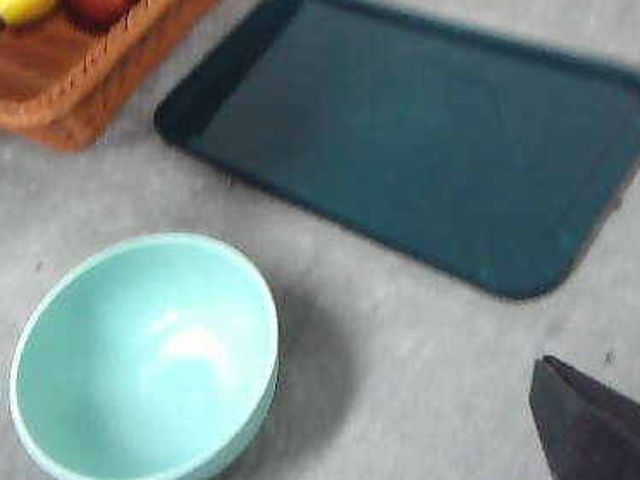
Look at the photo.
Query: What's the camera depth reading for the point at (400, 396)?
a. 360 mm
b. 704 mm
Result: a. 360 mm
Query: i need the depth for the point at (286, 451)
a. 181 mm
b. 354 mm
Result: b. 354 mm
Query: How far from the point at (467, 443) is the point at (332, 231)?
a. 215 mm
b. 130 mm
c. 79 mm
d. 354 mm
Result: b. 130 mm
